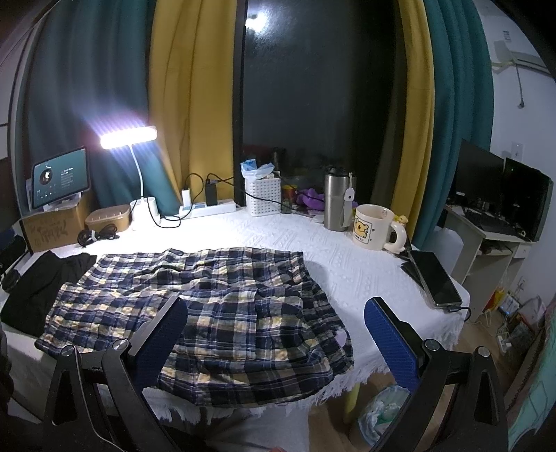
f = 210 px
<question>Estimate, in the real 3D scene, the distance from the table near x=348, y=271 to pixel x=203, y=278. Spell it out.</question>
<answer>Twenty-seven centimetres</answer>
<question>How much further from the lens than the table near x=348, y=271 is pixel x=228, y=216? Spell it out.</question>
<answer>Twenty-six centimetres</answer>
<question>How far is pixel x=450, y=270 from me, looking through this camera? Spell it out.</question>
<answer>Eighty-two centimetres</answer>
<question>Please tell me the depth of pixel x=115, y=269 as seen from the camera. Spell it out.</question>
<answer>Thirty-eight centimetres</answer>
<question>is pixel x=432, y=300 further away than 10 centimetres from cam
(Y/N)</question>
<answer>Y</answer>
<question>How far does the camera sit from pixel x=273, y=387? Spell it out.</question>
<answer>Eighteen centimetres</answer>
